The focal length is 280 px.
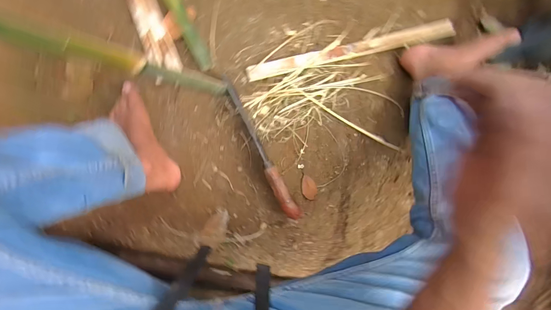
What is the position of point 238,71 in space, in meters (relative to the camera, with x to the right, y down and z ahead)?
(-0.084, -0.188, 0.639)

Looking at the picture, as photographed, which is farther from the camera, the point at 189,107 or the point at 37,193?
the point at 189,107

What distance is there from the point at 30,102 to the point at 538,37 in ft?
3.962

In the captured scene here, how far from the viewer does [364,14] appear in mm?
663

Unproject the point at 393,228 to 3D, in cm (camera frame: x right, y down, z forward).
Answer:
(26.5, 16.4, 63.1)

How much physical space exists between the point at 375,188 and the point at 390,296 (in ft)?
0.965

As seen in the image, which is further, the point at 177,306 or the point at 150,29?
the point at 150,29

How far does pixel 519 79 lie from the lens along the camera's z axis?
0.793m

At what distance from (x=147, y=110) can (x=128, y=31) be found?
0.587ft

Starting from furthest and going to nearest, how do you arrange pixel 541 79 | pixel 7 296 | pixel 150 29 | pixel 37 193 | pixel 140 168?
pixel 541 79 > pixel 150 29 > pixel 140 168 > pixel 37 193 > pixel 7 296

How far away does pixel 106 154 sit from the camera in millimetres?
451

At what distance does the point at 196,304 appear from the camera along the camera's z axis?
1.278 ft

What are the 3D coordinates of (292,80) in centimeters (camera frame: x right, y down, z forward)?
(3.8, -16.8, 63.3)

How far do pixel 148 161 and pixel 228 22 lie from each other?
1.164ft

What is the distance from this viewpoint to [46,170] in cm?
35.9

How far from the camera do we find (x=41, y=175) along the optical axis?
0.350m

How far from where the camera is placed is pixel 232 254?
24.66 inches

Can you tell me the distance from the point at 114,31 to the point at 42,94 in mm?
207

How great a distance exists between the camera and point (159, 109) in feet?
2.038

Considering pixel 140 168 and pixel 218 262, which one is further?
pixel 218 262

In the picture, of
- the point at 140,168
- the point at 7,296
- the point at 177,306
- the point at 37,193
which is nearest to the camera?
the point at 7,296

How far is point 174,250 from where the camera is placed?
0.631m

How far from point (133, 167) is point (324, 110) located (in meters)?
0.406
